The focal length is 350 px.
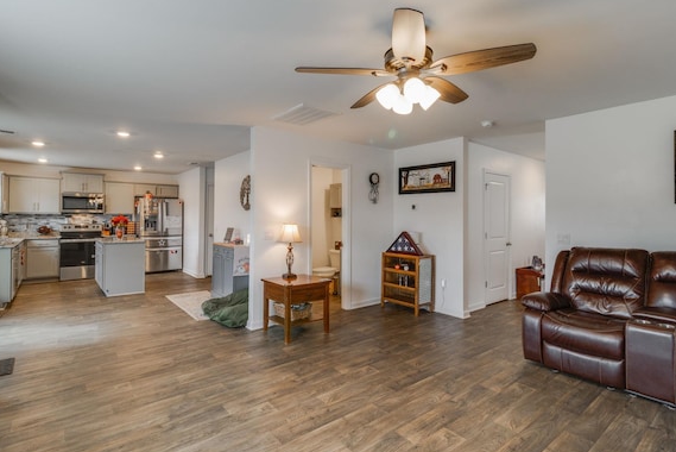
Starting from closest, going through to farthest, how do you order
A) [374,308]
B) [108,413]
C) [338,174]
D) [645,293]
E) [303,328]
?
[108,413] → [645,293] → [303,328] → [374,308] → [338,174]

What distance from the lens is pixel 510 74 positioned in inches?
108

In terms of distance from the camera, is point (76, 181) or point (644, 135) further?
point (76, 181)

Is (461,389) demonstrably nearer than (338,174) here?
Yes

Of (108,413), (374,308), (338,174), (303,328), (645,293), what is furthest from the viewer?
(338,174)

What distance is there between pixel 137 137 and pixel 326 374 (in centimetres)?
425

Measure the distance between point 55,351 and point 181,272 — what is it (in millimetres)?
4956

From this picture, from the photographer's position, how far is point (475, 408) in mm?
2501

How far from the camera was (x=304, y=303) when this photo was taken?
417 centimetres

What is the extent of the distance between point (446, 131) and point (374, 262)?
2.24 m

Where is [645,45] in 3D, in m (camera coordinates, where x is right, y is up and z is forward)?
(2.04, 1.19, 2.31)

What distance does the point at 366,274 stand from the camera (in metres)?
5.50

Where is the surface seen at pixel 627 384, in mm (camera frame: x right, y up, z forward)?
(2245, -1229, 2691)

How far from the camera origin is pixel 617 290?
10.5 feet

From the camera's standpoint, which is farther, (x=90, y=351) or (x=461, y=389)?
(x=90, y=351)

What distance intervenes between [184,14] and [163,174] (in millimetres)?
7870

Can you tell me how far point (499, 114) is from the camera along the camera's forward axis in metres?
3.79

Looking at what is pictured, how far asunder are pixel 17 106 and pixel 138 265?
10.6 feet

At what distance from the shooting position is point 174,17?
6.62 feet

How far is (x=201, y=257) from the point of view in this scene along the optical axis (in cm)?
775

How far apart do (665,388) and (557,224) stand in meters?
1.92

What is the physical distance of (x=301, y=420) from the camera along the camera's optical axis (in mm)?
2352

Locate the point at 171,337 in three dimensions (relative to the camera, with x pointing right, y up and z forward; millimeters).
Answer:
(-1876, -1257, 3979)
